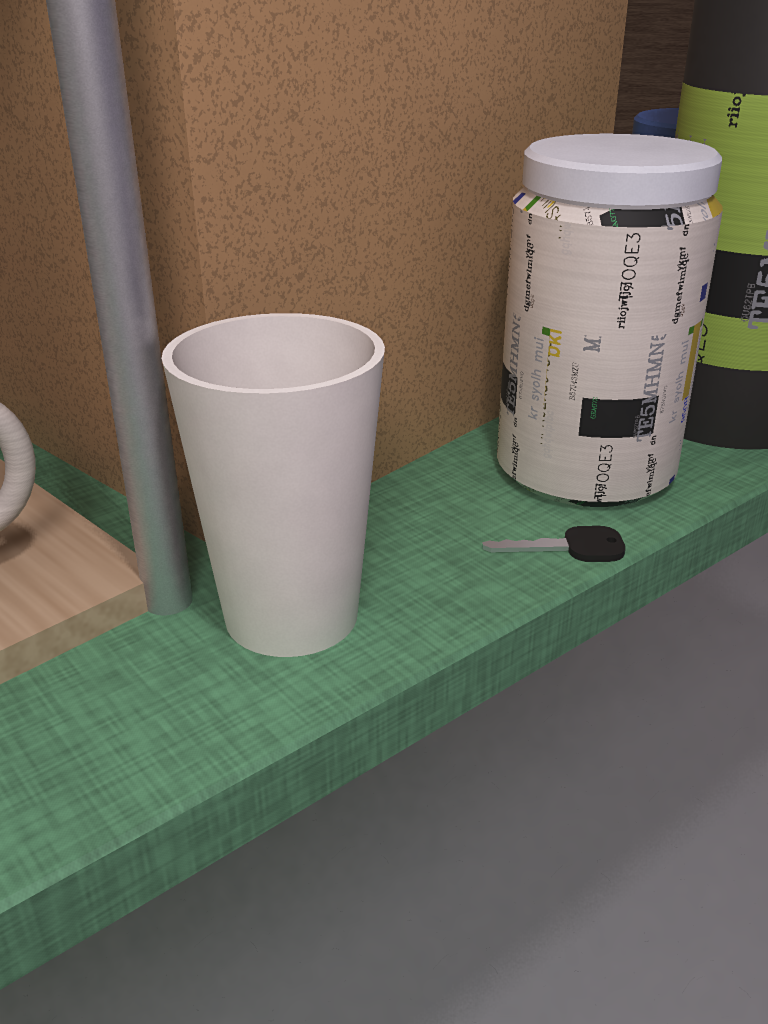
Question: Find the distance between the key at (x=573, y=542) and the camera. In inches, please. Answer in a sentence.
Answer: The z-distance from the camera to the key at (x=573, y=542) is 14.8 inches.

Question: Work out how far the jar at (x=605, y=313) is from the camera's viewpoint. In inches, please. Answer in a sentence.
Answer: The range from the camera to the jar at (x=605, y=313) is 14.1 inches.

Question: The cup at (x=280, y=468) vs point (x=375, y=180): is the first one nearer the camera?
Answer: Yes

